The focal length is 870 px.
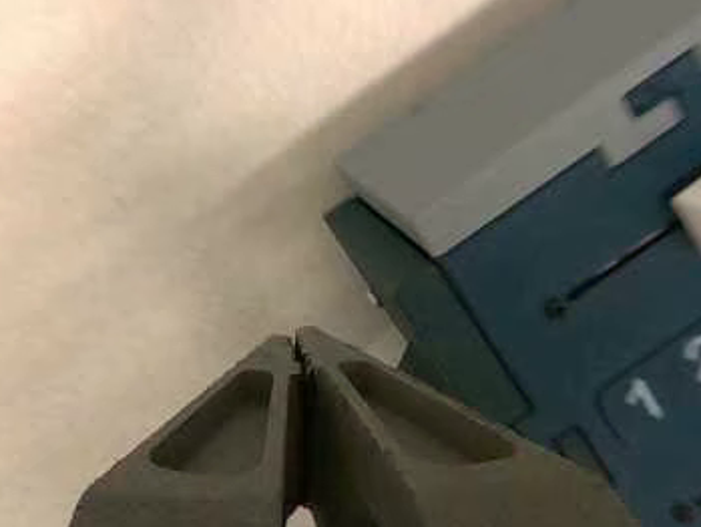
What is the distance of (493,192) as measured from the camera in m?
0.167

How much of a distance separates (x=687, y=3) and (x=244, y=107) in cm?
11.3

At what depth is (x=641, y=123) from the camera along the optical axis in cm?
17.0

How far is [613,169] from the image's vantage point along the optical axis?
17.0 centimetres

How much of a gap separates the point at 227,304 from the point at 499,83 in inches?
3.97

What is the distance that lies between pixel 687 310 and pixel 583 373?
2.4cm

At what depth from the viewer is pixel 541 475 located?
0.293ft

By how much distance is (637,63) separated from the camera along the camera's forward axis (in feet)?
0.548

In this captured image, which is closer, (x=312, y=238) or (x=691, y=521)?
(x=691, y=521)

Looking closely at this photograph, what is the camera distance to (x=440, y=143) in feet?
0.616

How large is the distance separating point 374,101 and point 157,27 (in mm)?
63

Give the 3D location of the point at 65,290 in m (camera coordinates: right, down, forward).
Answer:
(-0.080, 0.008, 0.238)

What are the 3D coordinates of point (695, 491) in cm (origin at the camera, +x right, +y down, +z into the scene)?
(7.0, 4.7, 19.1)

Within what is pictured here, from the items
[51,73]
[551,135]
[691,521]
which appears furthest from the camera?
[51,73]

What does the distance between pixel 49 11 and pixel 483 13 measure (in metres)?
0.119

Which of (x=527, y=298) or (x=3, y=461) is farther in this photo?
(x=3, y=461)

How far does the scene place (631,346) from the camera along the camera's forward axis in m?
0.180

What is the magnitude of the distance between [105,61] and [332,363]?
139 mm

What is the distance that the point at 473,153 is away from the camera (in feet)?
0.571

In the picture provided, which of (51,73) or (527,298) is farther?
(51,73)

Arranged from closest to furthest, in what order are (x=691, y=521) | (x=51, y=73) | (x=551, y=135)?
(x=551, y=135)
(x=691, y=521)
(x=51, y=73)

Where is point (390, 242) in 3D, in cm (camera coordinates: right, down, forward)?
(0.8, -0.5, 18.4)

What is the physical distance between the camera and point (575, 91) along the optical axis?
0.561 ft
